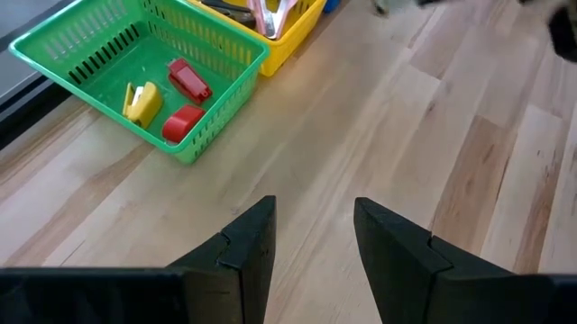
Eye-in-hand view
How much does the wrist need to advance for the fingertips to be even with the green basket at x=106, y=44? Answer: 18.1 cm
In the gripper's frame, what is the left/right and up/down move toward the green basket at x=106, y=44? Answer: left by 17.4 cm, then up by 6.8 cm
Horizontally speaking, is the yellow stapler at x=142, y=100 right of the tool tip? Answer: no
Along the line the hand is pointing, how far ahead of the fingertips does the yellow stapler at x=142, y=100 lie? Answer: 14.3 cm
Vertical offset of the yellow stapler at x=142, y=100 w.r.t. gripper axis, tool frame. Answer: up by 2.4 cm
